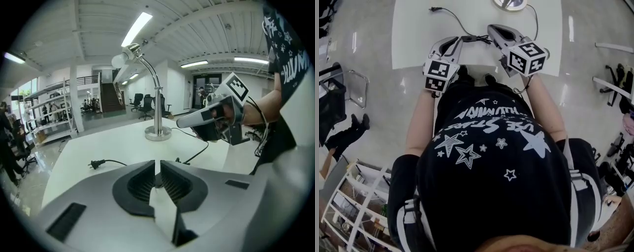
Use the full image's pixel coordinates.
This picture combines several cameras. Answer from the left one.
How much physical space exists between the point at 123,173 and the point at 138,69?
15.490ft

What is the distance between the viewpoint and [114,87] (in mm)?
3729

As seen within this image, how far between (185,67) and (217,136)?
4557 mm

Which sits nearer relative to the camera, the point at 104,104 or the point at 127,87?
the point at 104,104

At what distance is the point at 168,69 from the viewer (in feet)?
9.231

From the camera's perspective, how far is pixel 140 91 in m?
4.082

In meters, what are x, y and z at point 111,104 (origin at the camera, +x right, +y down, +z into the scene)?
(-2.716, -1.226, 3.892)

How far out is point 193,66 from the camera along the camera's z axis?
2989 millimetres

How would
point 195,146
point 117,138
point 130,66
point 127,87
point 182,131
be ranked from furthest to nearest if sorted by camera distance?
point 127,87, point 130,66, point 182,131, point 117,138, point 195,146

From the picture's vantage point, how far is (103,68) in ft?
9.318

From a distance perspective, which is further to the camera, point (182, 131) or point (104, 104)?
point (104, 104)

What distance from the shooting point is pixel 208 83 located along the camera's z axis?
3.420 m

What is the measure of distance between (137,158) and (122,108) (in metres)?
4.762

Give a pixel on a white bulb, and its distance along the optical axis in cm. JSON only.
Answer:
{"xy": [119, 60], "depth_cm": 19.8}

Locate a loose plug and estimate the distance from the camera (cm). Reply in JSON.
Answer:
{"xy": [94, 164], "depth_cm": 17.4}

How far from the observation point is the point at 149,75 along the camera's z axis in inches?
136.83

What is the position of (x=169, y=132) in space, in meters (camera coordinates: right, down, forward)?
(0.058, 0.040, 0.371)

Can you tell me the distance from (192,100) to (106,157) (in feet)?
16.799

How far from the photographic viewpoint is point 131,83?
13.734ft
